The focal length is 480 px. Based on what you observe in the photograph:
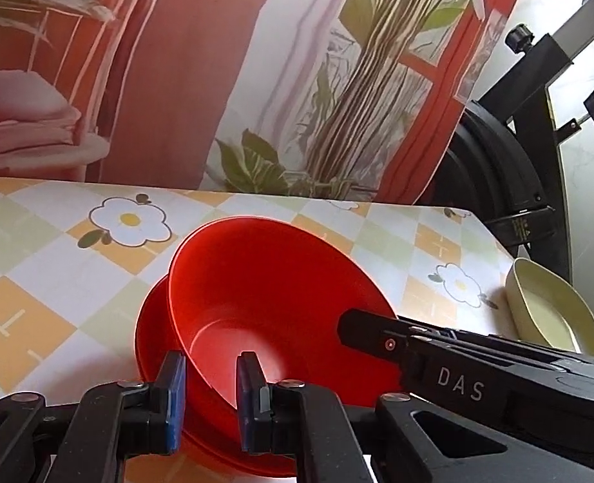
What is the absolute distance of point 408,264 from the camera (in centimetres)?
44.5

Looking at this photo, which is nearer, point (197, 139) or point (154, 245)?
point (154, 245)

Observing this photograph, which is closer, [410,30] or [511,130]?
[410,30]

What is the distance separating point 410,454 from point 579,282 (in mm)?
1084

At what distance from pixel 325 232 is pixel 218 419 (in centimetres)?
28.2

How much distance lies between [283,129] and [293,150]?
0.039 metres

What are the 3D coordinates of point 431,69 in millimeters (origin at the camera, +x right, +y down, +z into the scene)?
(188, -228, 606)

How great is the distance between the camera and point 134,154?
470mm

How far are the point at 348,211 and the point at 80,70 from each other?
0.286 meters

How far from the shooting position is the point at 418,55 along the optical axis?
577 millimetres

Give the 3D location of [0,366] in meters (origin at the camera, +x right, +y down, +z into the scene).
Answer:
(-0.144, 0.063, 0.200)

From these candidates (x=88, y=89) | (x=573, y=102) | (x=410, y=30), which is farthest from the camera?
(x=573, y=102)

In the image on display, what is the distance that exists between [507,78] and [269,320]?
2.343ft

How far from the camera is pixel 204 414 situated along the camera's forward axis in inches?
6.14

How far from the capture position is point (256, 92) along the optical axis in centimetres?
49.9

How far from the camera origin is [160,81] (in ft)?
1.410

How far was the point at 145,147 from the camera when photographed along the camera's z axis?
1.553 feet

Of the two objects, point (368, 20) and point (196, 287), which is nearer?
point (196, 287)

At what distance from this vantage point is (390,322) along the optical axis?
0.210 m

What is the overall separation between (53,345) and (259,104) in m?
0.364

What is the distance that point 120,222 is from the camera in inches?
12.55

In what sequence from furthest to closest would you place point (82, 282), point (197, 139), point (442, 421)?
point (197, 139) → point (82, 282) → point (442, 421)

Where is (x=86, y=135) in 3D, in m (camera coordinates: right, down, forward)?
(-0.199, -0.103, 0.421)
